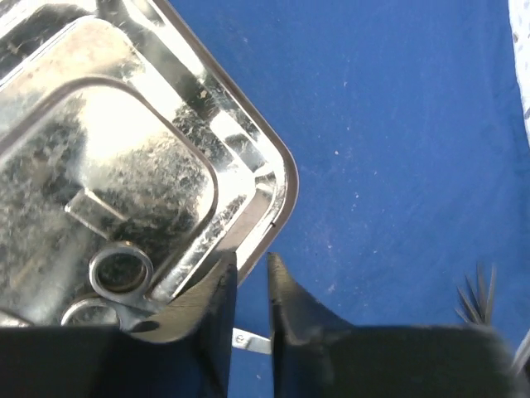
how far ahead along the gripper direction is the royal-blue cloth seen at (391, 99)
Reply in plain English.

In the pointing direction, the distance still to close between the jaws and the royal-blue cloth seen at (391, 99) is 139 mm.

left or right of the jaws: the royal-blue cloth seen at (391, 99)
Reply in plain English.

To reach the royal-blue cloth seen at (391, 99), the hand has to go right.

